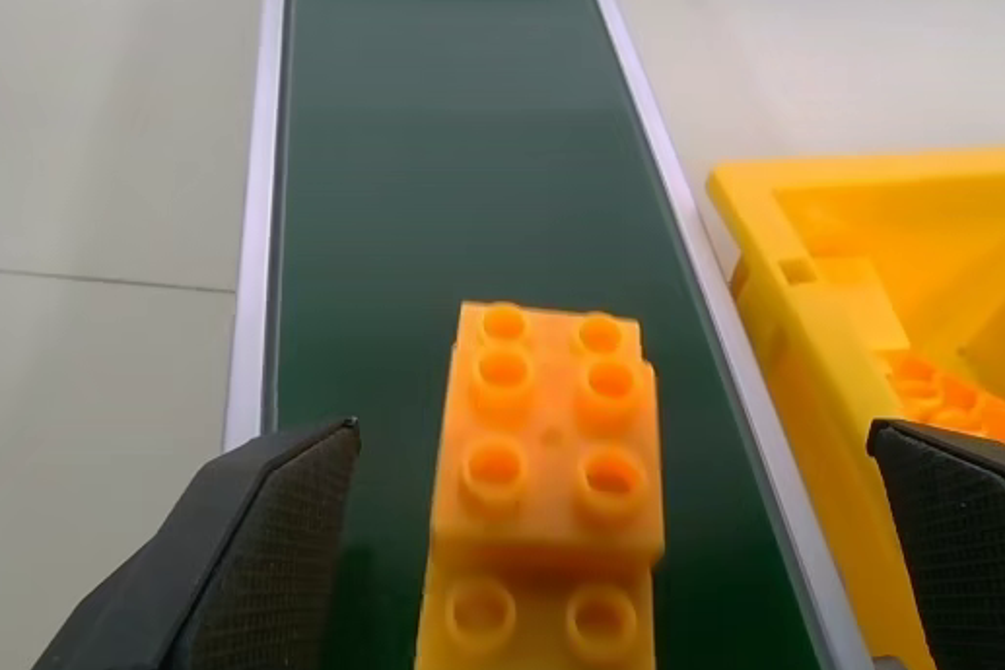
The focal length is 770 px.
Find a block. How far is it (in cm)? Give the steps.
Position in the image: (547, 496)
Endpoints: (435, 501), (662, 513)
Span in pixels = sqrt((662 - 435)^2 + (513 - 501)^2) = 227 px
Actual span ≈ 2.9 cm
Distance from the camera = focal length * actual span / span in pixels = 770 * 2.9 / 227 = 9.8 cm
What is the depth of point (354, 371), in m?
0.129
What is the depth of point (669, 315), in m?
0.148
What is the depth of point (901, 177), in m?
0.172
